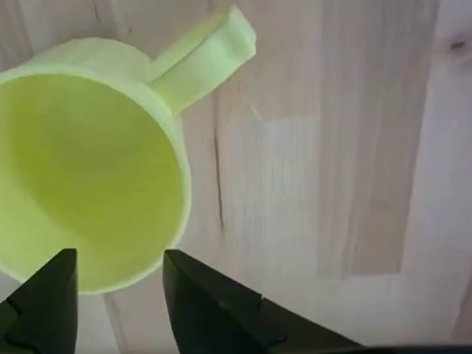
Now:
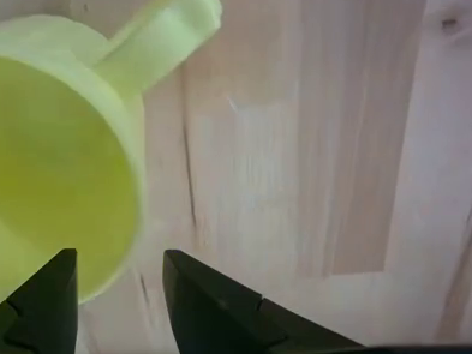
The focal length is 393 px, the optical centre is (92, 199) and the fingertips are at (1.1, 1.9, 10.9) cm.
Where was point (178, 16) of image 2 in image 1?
[220, 44]
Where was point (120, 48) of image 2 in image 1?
[172, 70]
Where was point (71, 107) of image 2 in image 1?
[128, 120]
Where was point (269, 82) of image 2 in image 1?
[293, 98]
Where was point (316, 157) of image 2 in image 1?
[336, 166]
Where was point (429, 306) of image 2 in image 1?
[445, 308]
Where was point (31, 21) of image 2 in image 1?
[85, 42]
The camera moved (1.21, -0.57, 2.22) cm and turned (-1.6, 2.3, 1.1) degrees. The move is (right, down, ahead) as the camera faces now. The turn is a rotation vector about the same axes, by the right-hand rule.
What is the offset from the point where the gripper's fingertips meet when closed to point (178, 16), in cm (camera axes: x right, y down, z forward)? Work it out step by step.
Match in image 1: (220, 44)
Lens distortion: small
With the camera's turn undone = (220, 44) rotated by (1.6, -2.3, -1.1) degrees = (201, 31)
Parallax in x = 201 - 178 = 23 px
Pixels from centre = 201 - 92 = 109 px
Depth = (focal length * move right - pixels from centre * move ahead) / parallax = (393 * 1.21 - 109 * 2.22) / 23 = (475.53 - 241.98) / 23 = 233.55 / 23 = 10.2 cm
Right of the camera = (x - centre x) * depth / focal length = (178 - 92) * 10.2 / 393 = 2.2 cm
Down from the camera = (y - centre y) * depth / focal length = (16 - 199) * 10.2 / 393 = -4.7 cm
Offset = (right, down, depth) - fingertips = (2.2, -4.7, 10.2) - (1.1, 1.9, 10.9) = (1.1, -6.6, -0.7) cm
Is that point where the fingertips would close? no
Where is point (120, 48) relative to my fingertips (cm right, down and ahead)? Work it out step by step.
Match in image 1: (172, 70)
Lens distortion: small
With the camera's turn undone = (172, 70) rotated by (1.6, -2.3, -1.1) degrees = (154, 57)
Parallax in x = 154 - 120 = 34 px
Pixels from centre = 154 - 92 = 62 px
Depth = (focal length * move right - pixels from centre * move ahead) / parallax = (393 * 1.21 - 62 * 2.22) / 34 = (475.53 - 137.64) / 34 = 337.89 / 34 = 9.9 cm
Right of the camera = (x - centre x) * depth / focal length = (120 - 92) * 9.9 / 393 = 0.7 cm
Down from the camera = (y - centre y) * depth / focal length = (48 - 199) * 9.9 / 393 = -3.8 cm
Offset = (right, down, depth) - fingertips = (0.7, -3.8, 9.9) - (1.1, 1.9, 10.9) = (-0.4, -5.7, -1.0) cm
Is that point where the fingertips would close? no
